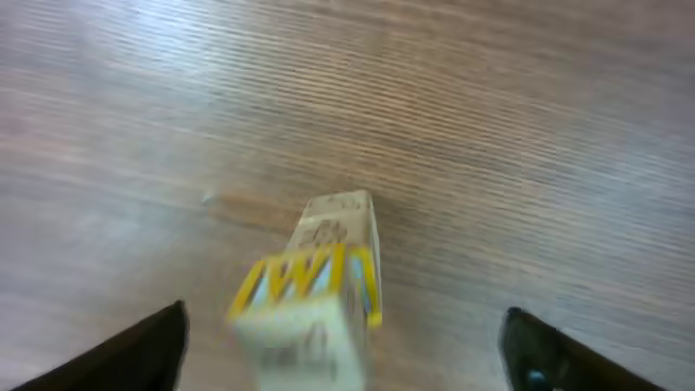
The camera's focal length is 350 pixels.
Find the distance between the tower at pixel [316, 280] and the camera. Reply in plain English.
94 millimetres or so.

How far into the scene is the spot at pixel [634, 272], counting from the camera? Reply in plain English.
171 millimetres from the camera.

What distance separates the spot at pixel [567, 228] from the camera? Reply in plain English.
Maybe 166 millimetres.

Not the pixel distance, the real one: how far is the tower at pixel [316, 280] from the spot at pixel [462, 36]? Reply in plain English.
The distance is about 116 millimetres.

Estimate how far from the lens the spot at pixel [462, 36] is. Reply in plain English.
Roughly 144 millimetres.

Does the spot at pixel [479, 28] appear deeper in the image than the spot at pixel [560, 230]?
Nope.

Compute the depth of the spot at pixel [392, 59] in camera coordinates. Reply in plain English.
About 149 millimetres.

